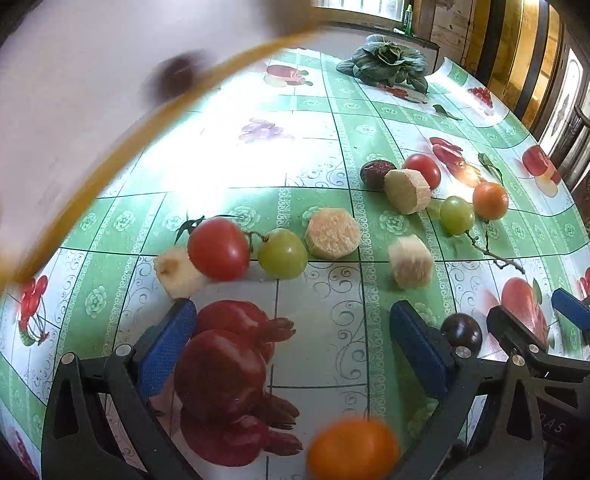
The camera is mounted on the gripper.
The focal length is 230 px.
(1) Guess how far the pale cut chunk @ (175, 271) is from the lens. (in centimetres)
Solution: ~9.9 centimetres.
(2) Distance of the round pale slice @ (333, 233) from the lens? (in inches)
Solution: ~4.9 inches.
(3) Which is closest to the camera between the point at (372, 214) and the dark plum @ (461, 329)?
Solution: The dark plum @ (461, 329).
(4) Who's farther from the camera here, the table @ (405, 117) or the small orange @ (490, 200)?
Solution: The table.
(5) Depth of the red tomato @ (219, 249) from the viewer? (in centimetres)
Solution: ~10.8 centimetres.
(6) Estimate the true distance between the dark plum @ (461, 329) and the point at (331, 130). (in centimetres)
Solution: ~20.5 centimetres.
